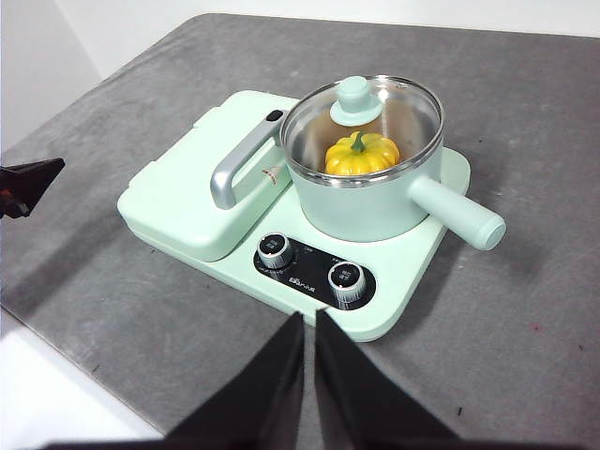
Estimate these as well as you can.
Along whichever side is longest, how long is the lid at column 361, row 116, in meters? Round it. 0.15 meters.
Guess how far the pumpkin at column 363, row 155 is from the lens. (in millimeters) 440 millimeters.
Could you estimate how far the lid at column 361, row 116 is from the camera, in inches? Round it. 15 inches.
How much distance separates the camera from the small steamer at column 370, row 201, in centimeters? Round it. 38 centimeters.
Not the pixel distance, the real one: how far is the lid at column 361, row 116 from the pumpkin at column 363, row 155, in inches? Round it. 2 inches.
